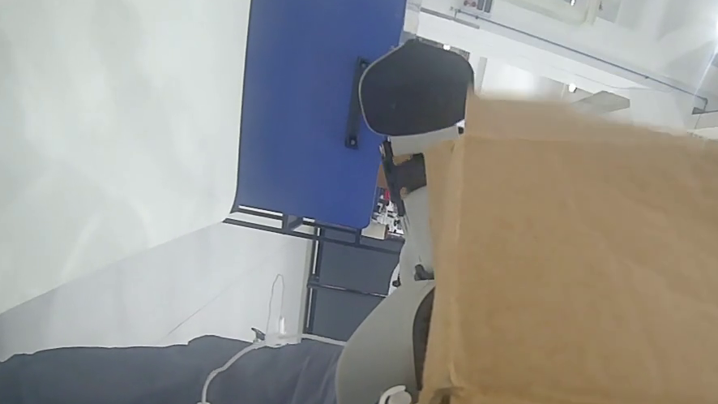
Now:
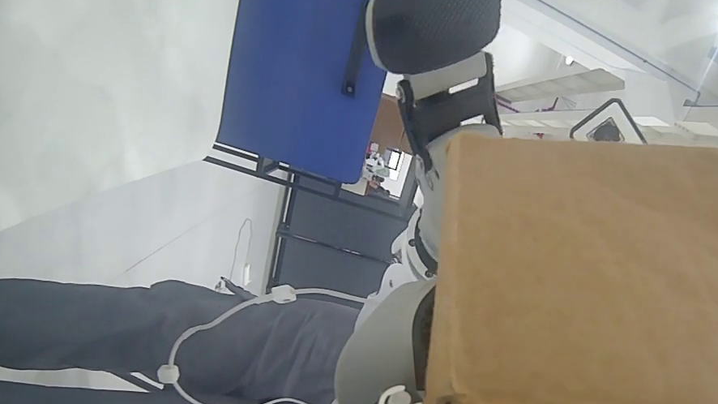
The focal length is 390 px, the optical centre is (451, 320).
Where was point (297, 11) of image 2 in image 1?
[299, 78]
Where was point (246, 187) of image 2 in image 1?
[276, 245]
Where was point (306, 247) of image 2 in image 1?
[336, 295]
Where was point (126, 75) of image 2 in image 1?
[142, 149]
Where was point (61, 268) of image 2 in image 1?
[109, 335]
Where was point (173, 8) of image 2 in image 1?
[181, 87]
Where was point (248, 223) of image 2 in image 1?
[280, 278]
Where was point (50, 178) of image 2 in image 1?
[77, 244]
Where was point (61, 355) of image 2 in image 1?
out of view
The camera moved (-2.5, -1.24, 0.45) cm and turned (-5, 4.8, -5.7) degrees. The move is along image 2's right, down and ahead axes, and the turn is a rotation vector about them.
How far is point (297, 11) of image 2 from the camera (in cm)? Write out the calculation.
Match in image 1: (299, 78)
Lens distortion: too large to triangulate
Depth by eye ≈ 54.5 cm
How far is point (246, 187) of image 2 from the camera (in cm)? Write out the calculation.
Match in image 1: (276, 245)
Lens distortion: small
Without the rotation = (276, 245) rotated by (5, -4.8, 5.7) degrees = (241, 185)
Disparity in x = 241 - 246 = -5 px, too small to triangulate
Depth by eye ≈ 303.5 cm
